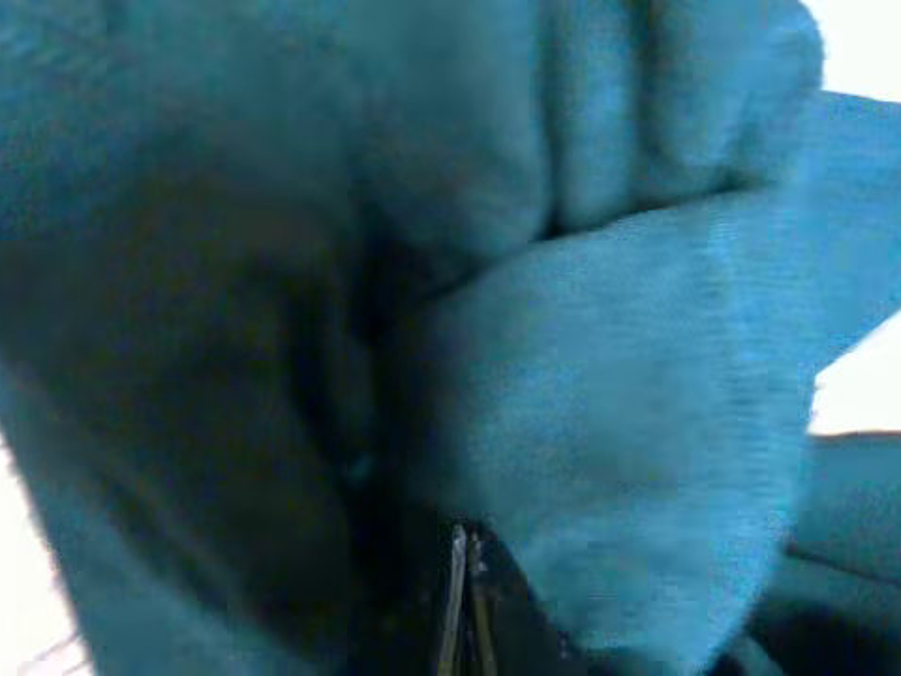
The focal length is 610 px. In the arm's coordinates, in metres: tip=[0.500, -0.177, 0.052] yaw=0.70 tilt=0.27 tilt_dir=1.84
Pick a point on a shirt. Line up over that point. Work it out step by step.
Shirt: pixel (656, 378)
Spot straight below the gripper: (453, 499)
Error right in the picture ≈ 0.036 m
Error up in the picture ≈ 0.024 m
Picture right, in the arm's axes = (cos(yaw), sin(yaw)) = (cos(0.70), sin(0.70)) = (0.765, 0.644)
Picture up, in the arm's axes = (-sin(yaw), cos(yaw)) = (-0.644, 0.765)
Move = error right × picture right + error up × picture up = 0.036 × (0.765, 0.644) + 0.024 × (-0.644, 0.765) = (0.012, 0.042) m
New position = tip + move = (0.500, -0.177) + (0.012, 0.042) = (0.512, -0.135) m
Length of the move = √(0.012² + 0.042²) = 0.044 m
Lined up before moving (within 0.02 m)? 0.044 ≥ 0.02, so no
